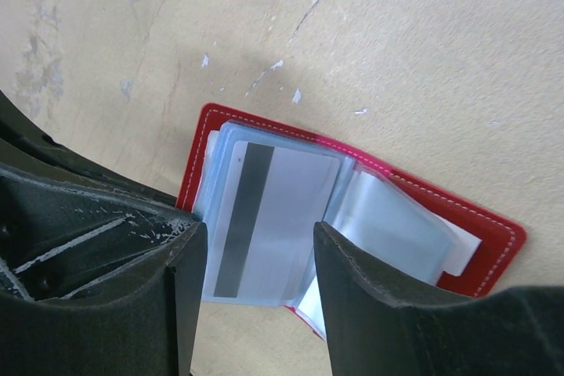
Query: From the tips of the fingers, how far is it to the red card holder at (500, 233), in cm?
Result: roughly 10.1 centimeters
